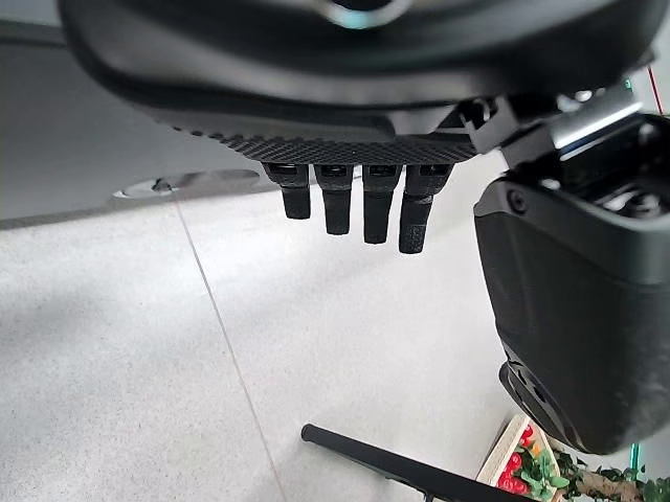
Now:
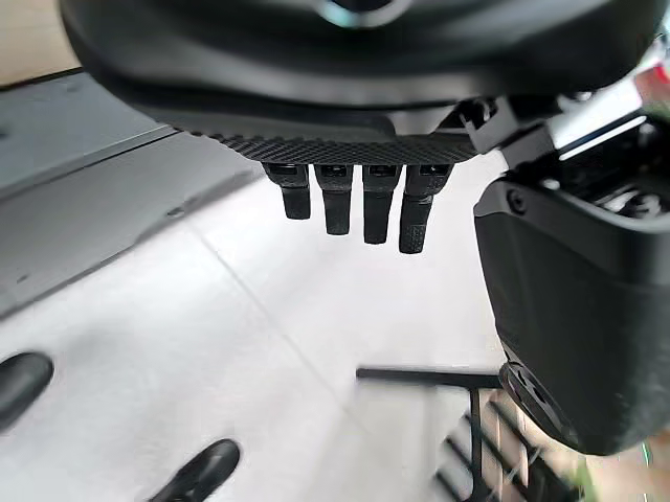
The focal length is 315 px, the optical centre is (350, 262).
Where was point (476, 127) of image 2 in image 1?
on the gripper
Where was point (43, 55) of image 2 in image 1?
out of view
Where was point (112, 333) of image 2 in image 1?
[37, 294]
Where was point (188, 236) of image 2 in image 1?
[169, 221]
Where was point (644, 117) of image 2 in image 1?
on the gripper
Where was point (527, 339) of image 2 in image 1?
on the gripper
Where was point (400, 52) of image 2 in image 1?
on the gripper
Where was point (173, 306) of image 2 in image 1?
[119, 288]
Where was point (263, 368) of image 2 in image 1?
[194, 392]
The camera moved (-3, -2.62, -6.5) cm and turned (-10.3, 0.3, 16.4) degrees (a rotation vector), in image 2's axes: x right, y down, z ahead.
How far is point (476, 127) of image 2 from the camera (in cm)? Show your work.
Match in image 1: it moves with the camera, so can't triangulate
Depth by eye ≈ 6.2 cm
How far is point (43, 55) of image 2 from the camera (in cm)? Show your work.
Match in image 1: out of view, so can't triangulate
Depth by eye ≈ 16.4 cm
